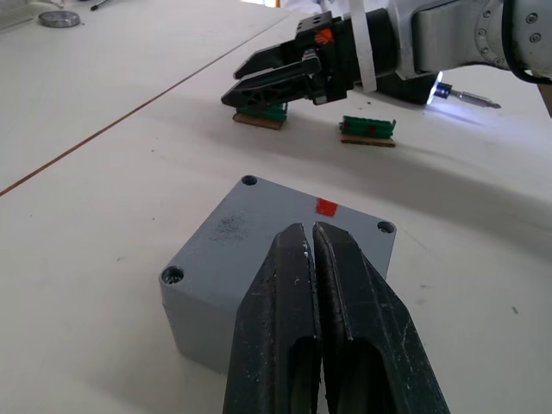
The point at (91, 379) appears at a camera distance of 14 centimetres.
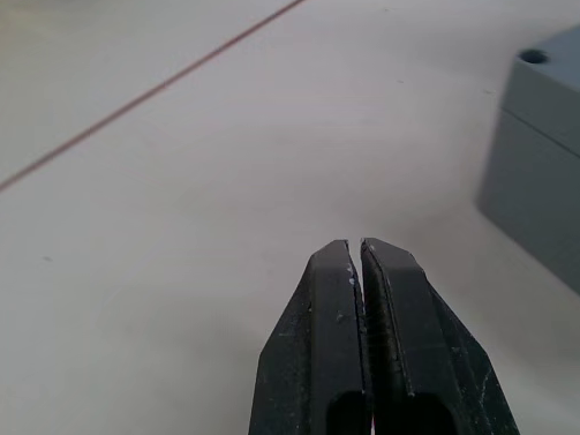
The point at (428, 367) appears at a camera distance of 6 centimetres.
